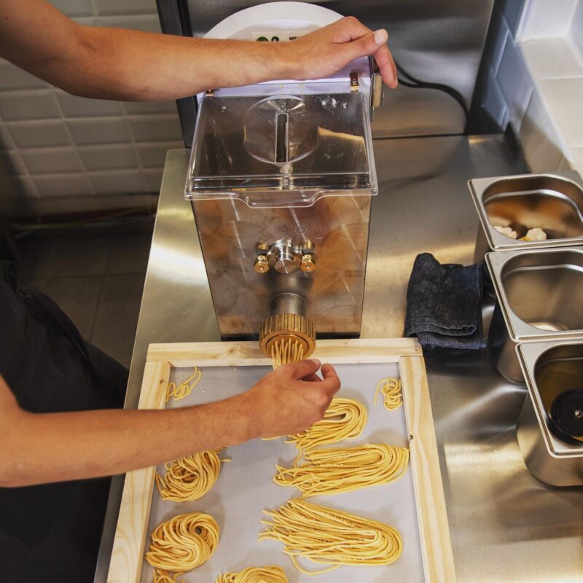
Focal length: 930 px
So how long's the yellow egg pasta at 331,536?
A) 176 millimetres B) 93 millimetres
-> A) 176 millimetres
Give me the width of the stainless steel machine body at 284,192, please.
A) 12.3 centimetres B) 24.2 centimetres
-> B) 24.2 centimetres
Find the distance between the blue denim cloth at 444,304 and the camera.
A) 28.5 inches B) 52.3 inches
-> B) 52.3 inches
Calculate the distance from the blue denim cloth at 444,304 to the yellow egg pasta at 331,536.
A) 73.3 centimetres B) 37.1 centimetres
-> B) 37.1 centimetres
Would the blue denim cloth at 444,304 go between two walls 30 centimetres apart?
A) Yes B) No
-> A) Yes
